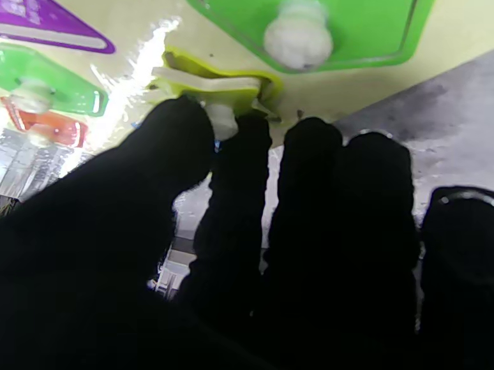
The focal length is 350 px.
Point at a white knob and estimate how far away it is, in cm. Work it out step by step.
Location: (298, 34)
Edge pixels: (285, 65), (320, 4)
Size in the image = sqrt((320 - 285)**2 + (65 - 4)**2) = 70 px
Physical size ~ 1.4 cm
Distance = focal length * physical size / size in the image = 350 * 1.4 / 70 = 7.0 cm
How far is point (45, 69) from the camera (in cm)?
12.3
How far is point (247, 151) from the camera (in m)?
0.12
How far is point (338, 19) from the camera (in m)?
0.07
